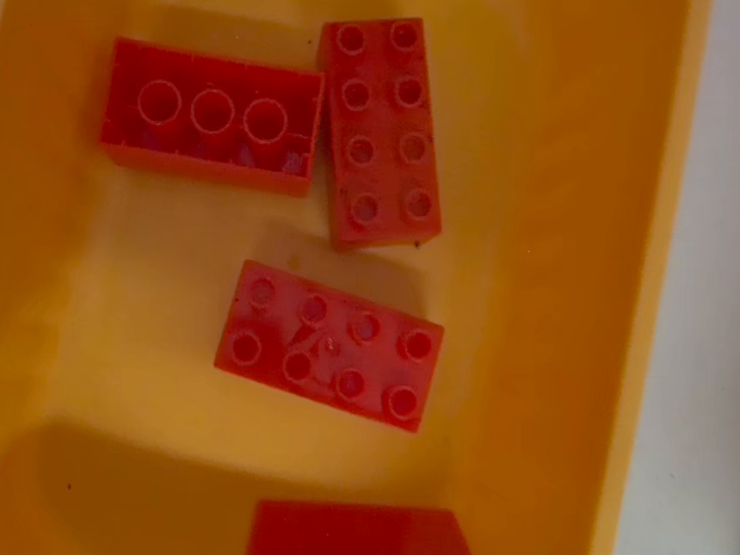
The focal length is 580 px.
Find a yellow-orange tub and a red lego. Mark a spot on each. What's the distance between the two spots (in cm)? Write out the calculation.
Yellow-orange tub: at (65, 464), depth ≈ 18.4 cm
Red lego: at (220, 120), depth ≈ 17.7 cm
Offset in the image plane ≈ 11.2 cm
Depth offset = 18.4 - 17.7 = 0.7 cm
Distance = √(offset in the image plane² + depth offset²) = √(11.2² + 0.7²) = 11.2 cm
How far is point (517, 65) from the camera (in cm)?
19.8
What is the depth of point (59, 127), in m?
0.166
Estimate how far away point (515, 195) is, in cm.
19.3
